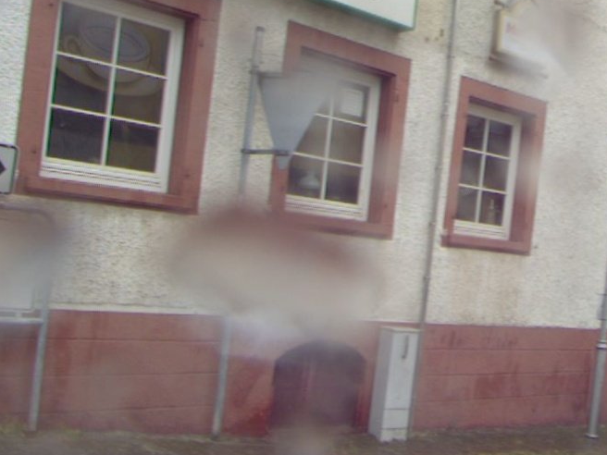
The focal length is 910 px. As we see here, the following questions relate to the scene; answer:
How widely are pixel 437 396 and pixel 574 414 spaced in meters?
2.34

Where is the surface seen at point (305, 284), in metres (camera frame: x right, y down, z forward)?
(0.03, 0.47, 7.94)

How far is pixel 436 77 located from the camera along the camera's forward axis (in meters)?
8.69

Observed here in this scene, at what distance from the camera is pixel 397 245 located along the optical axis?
852 cm

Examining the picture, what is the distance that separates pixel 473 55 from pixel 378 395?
3.32 metres

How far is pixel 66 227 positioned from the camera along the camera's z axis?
6724 millimetres

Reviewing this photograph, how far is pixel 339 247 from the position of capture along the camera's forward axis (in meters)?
8.12

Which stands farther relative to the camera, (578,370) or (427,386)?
(578,370)

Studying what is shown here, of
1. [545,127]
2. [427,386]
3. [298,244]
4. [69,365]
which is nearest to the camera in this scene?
[69,365]

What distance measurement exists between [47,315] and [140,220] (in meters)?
0.95

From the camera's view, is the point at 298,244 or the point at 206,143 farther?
the point at 298,244

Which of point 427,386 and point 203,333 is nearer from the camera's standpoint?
point 203,333

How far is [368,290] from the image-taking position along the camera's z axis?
27.3 ft

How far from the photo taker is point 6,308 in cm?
646

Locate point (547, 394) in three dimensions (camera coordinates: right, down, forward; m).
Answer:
(2.73, 1.82, 9.95)

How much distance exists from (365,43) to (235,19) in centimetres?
131

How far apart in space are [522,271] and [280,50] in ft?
11.9

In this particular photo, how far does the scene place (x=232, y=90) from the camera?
7.44m

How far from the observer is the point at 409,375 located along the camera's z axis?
27.6 ft

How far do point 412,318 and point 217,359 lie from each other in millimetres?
2078

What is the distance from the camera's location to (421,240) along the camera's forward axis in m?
8.71

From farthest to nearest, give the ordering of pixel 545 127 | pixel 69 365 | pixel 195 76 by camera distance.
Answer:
pixel 545 127 → pixel 195 76 → pixel 69 365

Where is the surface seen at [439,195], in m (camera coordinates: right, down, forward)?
(1.29, -0.30, 8.68)
